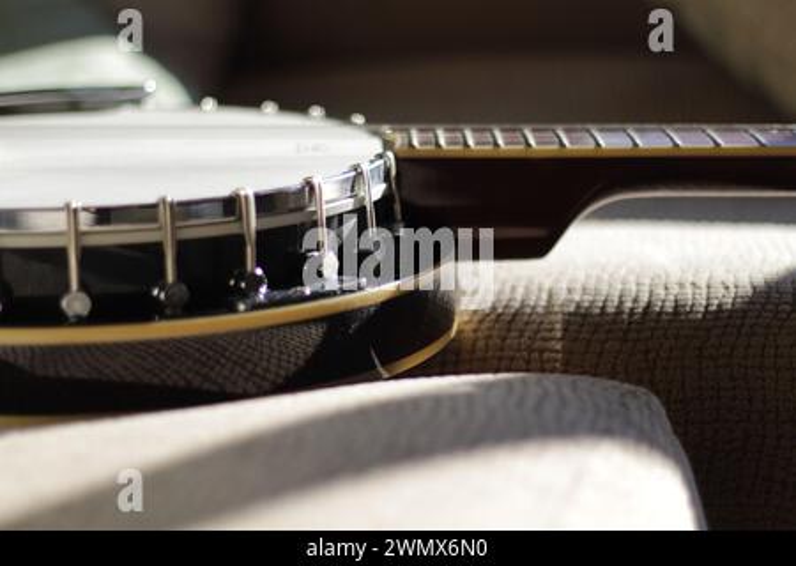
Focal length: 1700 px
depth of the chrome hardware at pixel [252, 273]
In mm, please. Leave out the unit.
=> 716
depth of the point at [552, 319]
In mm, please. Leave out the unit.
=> 841
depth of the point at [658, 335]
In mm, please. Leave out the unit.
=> 829
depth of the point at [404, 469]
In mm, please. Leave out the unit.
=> 590
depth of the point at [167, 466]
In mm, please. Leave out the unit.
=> 601
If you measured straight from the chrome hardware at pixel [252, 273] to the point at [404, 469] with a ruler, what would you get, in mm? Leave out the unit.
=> 157
